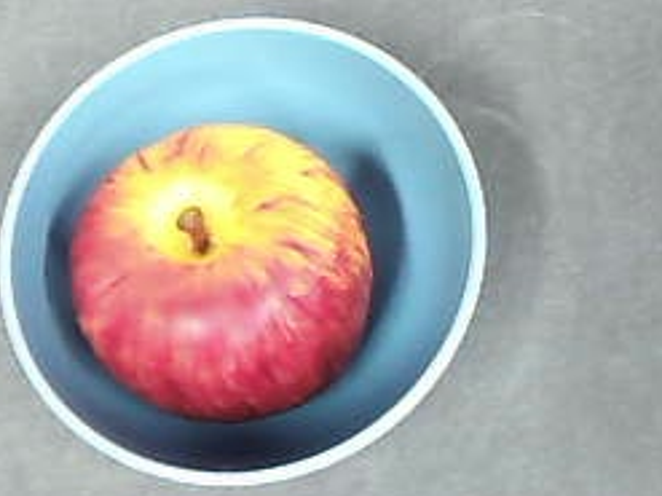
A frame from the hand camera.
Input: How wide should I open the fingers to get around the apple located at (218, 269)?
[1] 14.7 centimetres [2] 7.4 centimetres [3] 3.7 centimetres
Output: 2
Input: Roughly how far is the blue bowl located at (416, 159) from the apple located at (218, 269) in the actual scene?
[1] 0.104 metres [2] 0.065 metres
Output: 2
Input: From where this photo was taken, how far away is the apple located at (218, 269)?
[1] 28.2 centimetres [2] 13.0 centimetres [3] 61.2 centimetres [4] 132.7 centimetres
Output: 1
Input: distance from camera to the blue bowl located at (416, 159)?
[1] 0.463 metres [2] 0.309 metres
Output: 2
